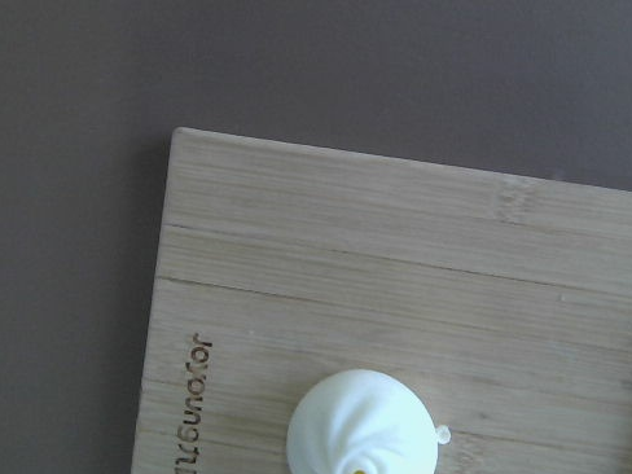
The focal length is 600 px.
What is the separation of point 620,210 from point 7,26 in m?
0.277

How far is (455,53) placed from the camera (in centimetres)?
25.2

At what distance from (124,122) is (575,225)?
0.655 ft

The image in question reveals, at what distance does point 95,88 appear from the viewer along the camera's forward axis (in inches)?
10.69

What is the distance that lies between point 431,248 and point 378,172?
0.038 metres

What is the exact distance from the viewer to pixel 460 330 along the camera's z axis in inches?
9.76

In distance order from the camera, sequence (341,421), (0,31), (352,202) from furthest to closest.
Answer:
1. (0,31)
2. (352,202)
3. (341,421)

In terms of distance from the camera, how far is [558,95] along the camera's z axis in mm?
249

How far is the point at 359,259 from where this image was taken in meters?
0.250

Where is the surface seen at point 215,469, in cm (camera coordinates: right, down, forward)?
(-4.3, 10.0, 26.5)

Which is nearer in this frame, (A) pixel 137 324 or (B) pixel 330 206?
(B) pixel 330 206

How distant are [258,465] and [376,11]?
20.3 cm

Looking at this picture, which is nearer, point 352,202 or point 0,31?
point 352,202

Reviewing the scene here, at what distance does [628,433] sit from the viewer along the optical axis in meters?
0.244

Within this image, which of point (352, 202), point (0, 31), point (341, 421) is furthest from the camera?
point (0, 31)

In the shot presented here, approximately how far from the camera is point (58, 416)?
0.953ft

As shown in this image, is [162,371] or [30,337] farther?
[30,337]

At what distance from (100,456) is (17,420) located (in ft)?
0.141

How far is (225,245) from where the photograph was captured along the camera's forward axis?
0.255 meters

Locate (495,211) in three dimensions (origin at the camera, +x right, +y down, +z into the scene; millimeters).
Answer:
(74, -10, 242)

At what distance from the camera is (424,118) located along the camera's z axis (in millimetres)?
257

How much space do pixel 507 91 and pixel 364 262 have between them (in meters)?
0.096

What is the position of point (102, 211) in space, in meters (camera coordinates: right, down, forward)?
(-0.096, -0.012, 0.278)
